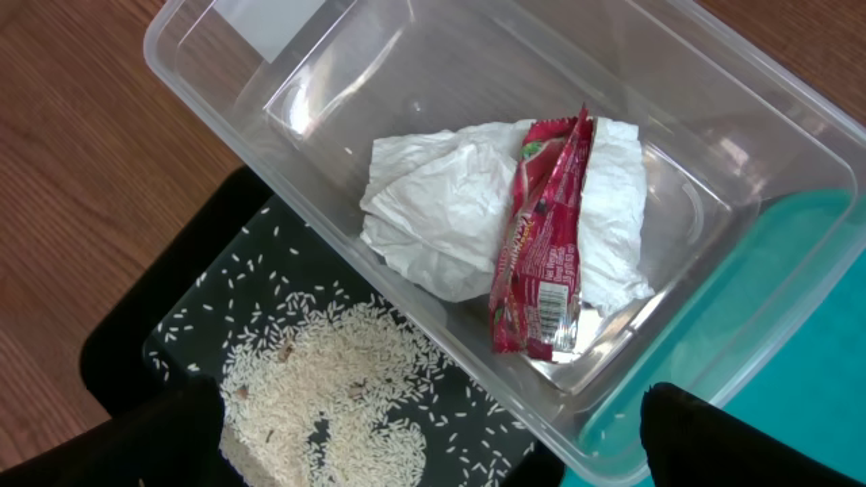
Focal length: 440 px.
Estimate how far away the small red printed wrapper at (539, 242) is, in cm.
24.1
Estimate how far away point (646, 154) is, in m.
0.28
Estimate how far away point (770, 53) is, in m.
0.28
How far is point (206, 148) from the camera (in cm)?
32.7
